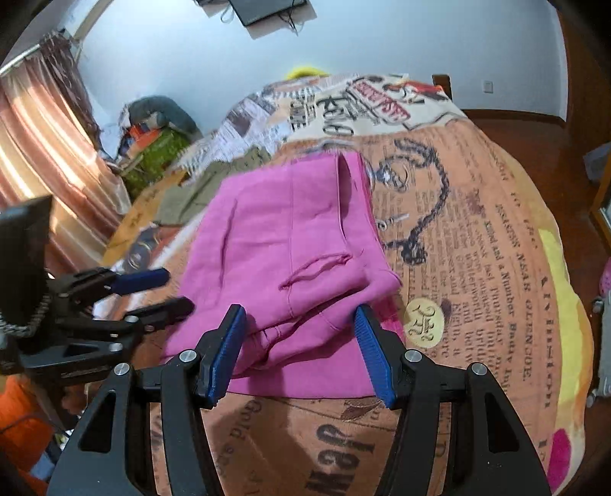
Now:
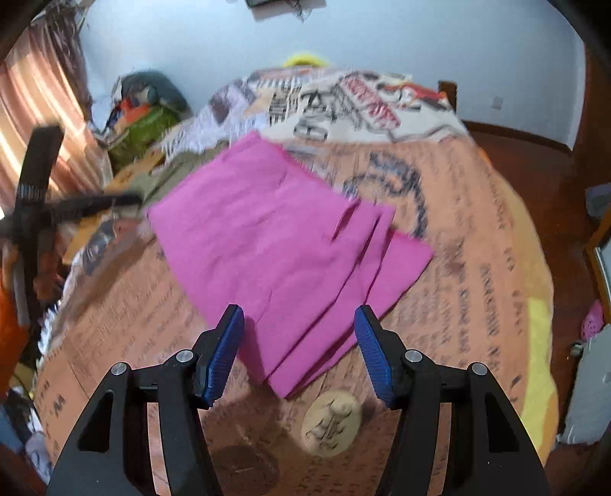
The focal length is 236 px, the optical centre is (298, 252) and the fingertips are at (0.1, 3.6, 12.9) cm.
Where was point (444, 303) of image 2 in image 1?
[476, 232]
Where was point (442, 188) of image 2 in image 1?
[455, 157]
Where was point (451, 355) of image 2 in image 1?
[491, 263]
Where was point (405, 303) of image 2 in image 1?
[447, 235]
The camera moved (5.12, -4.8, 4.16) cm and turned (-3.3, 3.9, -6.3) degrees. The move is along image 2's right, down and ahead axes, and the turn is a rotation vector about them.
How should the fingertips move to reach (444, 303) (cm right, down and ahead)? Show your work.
Match in image 1: (476, 232)
Lens distortion: too large to triangulate
Depth by eye: about 14.1 cm
Right of the camera: about 10.3 cm
Down from the camera: about 3.6 cm
From the fingertips = (right, down, depth) - fingertips = (10.3, 3.6, 14.1) - (0.1, 3.6, 12.9) = (10.2, 0.0, 1.2) cm
Would closing now pinch that exact spot? no
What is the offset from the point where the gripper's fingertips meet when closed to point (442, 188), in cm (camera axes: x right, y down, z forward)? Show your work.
Match in image 1: (455, 157)
Lens distortion: too large to triangulate
Depth by eye: about 19.4 cm
Right of the camera: about 14.2 cm
Down from the camera: about -6.3 cm
From the fingertips = (right, down, depth) - fingertips = (14.2, -6.3, 19.4) - (0.1, 3.6, 12.9) = (14.1, -9.9, 6.5) cm
Would closing now pinch that exact spot? no
